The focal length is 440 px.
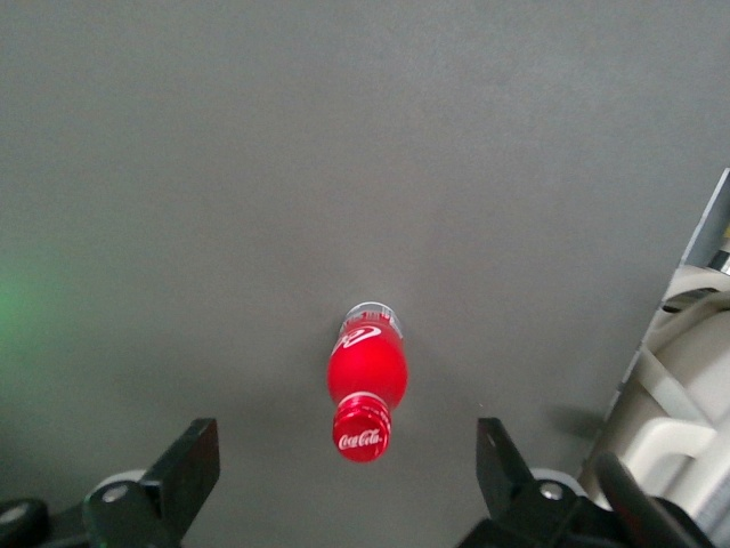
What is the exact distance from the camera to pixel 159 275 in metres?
0.375

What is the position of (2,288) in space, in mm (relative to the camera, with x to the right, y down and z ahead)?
(-317, 12, 375)

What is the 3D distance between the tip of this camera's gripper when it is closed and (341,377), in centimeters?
9.0

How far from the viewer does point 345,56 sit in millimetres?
342

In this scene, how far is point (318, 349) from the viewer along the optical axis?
38.5cm

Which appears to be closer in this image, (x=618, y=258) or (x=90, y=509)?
(x=90, y=509)

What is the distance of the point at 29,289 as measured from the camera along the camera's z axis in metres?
0.376

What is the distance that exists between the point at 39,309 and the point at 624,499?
44.6cm

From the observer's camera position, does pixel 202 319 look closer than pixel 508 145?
No

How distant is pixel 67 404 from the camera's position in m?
0.396

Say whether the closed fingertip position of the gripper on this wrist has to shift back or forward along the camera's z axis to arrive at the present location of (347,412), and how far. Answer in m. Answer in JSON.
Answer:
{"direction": "forward", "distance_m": 0.048}

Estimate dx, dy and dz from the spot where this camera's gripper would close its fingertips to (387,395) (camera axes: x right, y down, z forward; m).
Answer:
(0.019, 0.011, 0.080)

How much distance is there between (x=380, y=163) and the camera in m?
0.356

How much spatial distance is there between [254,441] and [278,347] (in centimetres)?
9.4

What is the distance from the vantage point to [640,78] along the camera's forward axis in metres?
0.343

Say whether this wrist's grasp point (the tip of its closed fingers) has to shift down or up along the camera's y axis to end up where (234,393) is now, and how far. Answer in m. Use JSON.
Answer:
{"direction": "down", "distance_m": 0.053}

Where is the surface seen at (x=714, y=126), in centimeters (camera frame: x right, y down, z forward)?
(27.6, -11.9, 34.9)

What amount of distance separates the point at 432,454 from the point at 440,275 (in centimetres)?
17.0

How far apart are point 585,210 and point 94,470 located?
1.638 feet

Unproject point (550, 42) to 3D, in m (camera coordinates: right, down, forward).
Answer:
(0.140, -0.181, 0.340)

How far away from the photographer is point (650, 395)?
1.312 feet

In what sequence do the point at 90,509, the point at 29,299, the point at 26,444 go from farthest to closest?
the point at 26,444 → the point at 29,299 → the point at 90,509

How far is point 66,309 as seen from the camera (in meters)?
0.380

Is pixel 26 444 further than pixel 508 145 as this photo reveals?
Yes

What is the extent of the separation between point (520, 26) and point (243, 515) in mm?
491

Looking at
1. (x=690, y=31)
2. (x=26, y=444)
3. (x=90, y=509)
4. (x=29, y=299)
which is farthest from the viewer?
(x=26, y=444)

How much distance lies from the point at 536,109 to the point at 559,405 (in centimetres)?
25.8
